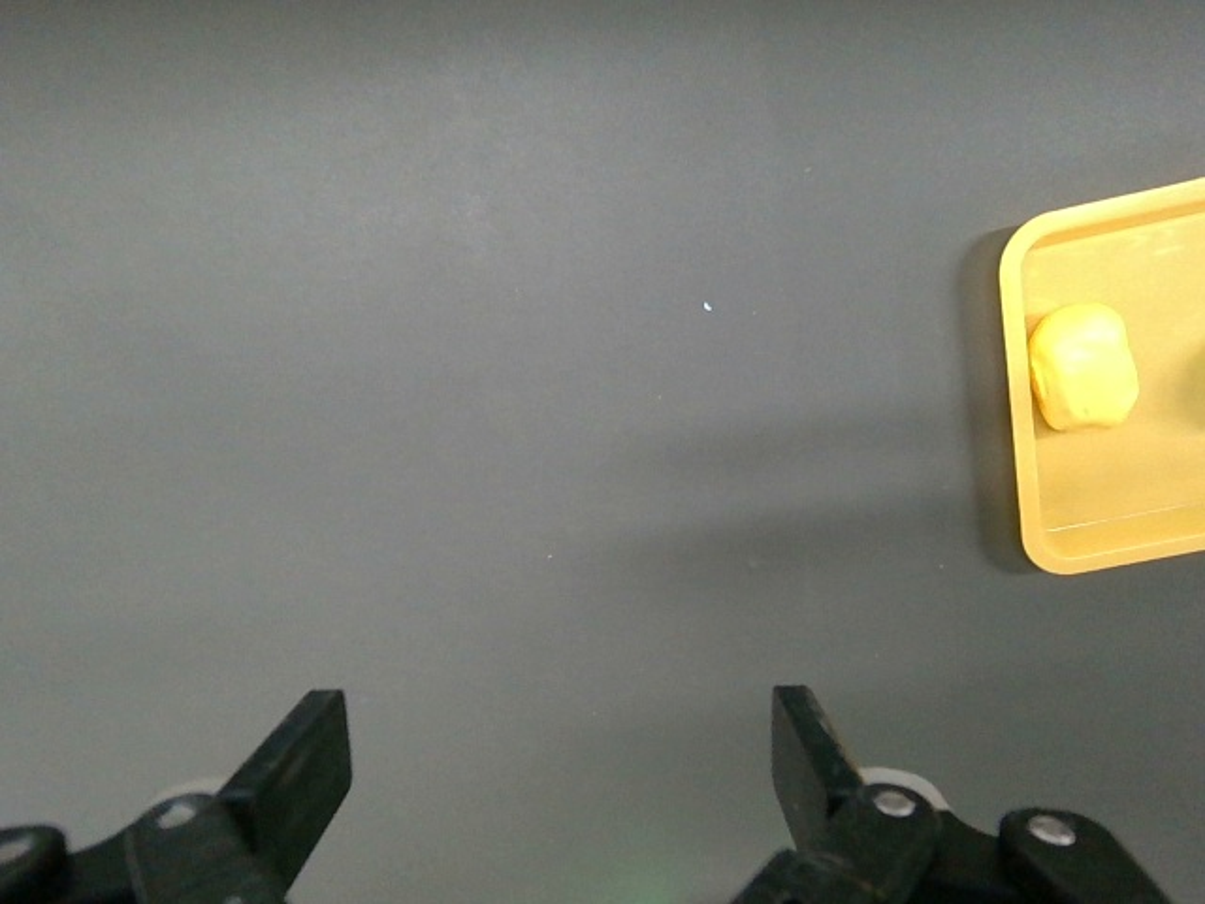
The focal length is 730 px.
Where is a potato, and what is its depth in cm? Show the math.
Location: (1083, 368)
Edge pixels: (1075, 304), (1090, 425)
Size in pixels = sqrt((1090 - 1075)^2 + (425 - 304)^2) = 122 px
True size: about 8.4 cm
Distance = focal length * true size / size in pixels = 730 * 8.4 / 122 = 50.3 cm
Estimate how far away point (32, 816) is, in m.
0.647
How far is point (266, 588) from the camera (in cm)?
58.9
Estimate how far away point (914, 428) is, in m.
0.544
